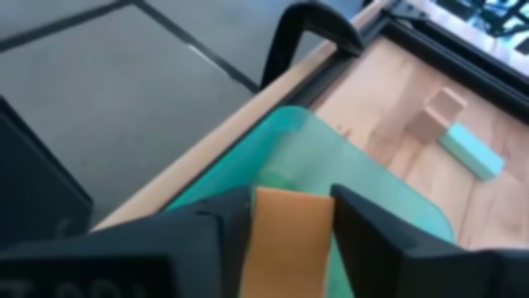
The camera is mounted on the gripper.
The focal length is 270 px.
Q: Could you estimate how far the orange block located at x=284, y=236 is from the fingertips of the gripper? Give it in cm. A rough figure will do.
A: 2 cm
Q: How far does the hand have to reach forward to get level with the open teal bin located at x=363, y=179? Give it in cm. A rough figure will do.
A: 6 cm
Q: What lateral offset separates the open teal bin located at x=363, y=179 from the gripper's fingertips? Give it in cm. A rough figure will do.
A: 5 cm to the right
